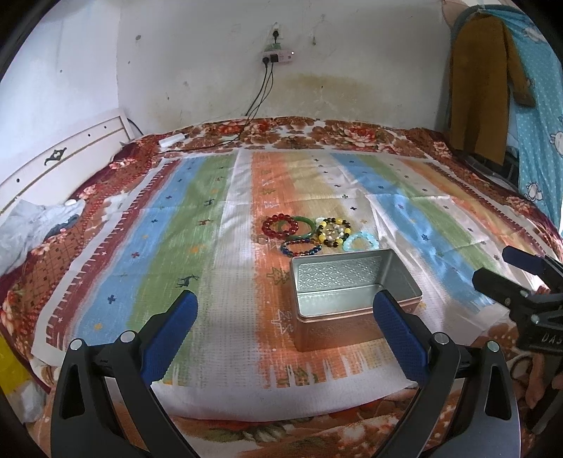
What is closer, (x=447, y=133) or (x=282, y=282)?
(x=282, y=282)

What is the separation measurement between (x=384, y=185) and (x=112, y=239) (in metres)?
0.739

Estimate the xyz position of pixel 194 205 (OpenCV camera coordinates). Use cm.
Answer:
(-21.5, -6.5, 47.7)

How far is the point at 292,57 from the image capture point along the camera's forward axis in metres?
0.853

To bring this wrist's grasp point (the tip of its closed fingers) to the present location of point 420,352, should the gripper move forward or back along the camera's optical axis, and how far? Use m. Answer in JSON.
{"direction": "back", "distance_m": 0.073}

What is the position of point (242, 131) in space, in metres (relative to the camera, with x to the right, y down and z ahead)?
(-0.212, -0.500, 0.981)

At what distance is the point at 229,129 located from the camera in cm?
100.7

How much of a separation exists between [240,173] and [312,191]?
9.38 inches

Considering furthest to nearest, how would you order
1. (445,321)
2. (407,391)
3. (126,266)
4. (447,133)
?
(447,133), (126,266), (445,321), (407,391)

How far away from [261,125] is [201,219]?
0.805 metres

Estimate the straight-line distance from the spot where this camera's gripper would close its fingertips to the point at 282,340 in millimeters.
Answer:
134

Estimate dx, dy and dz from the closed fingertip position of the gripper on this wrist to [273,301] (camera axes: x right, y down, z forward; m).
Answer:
(-0.015, 0.057, 0.148)

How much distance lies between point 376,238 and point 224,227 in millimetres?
297

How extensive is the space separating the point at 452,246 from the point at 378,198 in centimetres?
22.4

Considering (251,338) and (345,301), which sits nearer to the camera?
(251,338)

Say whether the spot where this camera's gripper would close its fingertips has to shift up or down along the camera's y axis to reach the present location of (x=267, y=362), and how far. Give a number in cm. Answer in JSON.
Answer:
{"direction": "down", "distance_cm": 10.6}

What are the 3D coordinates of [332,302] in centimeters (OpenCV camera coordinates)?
(6.2, 9.2, 27.1)

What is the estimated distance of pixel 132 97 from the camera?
85.0cm

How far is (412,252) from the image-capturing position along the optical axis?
13.91 inches

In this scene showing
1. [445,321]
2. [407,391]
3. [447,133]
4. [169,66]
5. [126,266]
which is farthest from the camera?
[447,133]

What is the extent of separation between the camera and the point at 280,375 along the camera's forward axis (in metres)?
0.192

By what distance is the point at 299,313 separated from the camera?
0.187 meters

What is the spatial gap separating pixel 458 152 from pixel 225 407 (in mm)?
1420

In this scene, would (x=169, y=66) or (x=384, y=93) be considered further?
(x=384, y=93)

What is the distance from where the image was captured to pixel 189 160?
75.4cm

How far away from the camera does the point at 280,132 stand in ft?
3.230

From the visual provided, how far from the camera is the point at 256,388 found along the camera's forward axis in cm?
17.9
